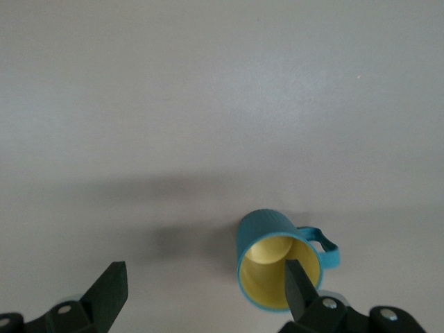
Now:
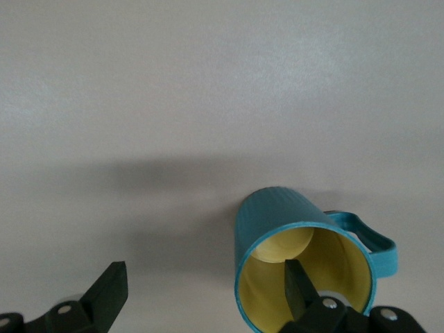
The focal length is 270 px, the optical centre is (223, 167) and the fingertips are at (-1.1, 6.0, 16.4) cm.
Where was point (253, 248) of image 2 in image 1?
[248, 249]
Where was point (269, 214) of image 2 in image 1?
[259, 226]
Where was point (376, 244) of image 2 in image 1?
[327, 247]
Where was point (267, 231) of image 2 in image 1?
[257, 237]
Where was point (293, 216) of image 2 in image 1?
[276, 228]
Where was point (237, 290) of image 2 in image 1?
[239, 279]
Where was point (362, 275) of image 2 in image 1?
[315, 271]
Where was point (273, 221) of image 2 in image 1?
[261, 231]
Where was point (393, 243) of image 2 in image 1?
[336, 246]
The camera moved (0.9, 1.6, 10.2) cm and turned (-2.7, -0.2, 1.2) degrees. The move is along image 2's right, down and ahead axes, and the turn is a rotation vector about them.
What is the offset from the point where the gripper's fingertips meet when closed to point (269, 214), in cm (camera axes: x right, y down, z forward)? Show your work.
In image 1: (259, 226)
Lens distortion: small
With the camera's turn undone = (259, 226) rotated by (2.7, 0.2, -1.2) degrees = (261, 212)
Shift in x = 261 - 269 = -8 px, too small to triangulate
Estimated depth ≈ 17.8 cm
Right of the camera = (x - centre x) × depth / focal length = (269 - 223) × 17.8 / 270 = 3.0 cm
Down from the camera = (y - centre y) × depth / focal length = (214 - 167) × 17.8 / 270 = 3.1 cm
From the fingertips = (right, down, depth) - fingertips = (3.0, 3.1, 17.8) - (-1.1, 6.0, 16.4) = (4.1, -2.9, 1.4) cm
Between the fingers? no
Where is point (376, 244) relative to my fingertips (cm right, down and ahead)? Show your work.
In image 1: (327, 247)
Lens distortion: small
With the camera's turn undone = (327, 247) rotated by (2.7, 0.2, -1.2) degrees = (328, 231)
Shift in x = 328 - 376 = -48 px
Pixels from centre = 328 - 223 = 105 px
Depth = (focal length × move right - pixels from centre × move ahead) / shift = (270 × 0.9 - 105 × 10.2) / (-48) = (243 - 1071) / (-48) = -828 / (-48) = 17.2 cm
Right of the camera ≈ 9.9 cm
Down from the camera ≈ 5.0 cm
From the fingertips = (right, down, depth) - fingertips = (9.9, 5.0, 17.2) - (-1.1, 6.0, 16.4) = (11.0, -1.0, 0.8) cm
Between the fingers? no
